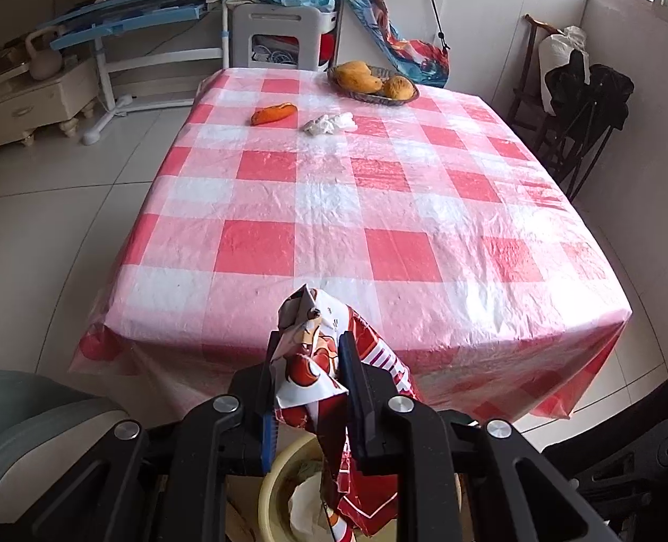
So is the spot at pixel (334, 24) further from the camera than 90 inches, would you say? Nope.
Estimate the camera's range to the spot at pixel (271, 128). 13.9 inches.
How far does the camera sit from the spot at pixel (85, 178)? 34.4 inches.
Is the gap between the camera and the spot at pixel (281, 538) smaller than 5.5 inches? Nope.
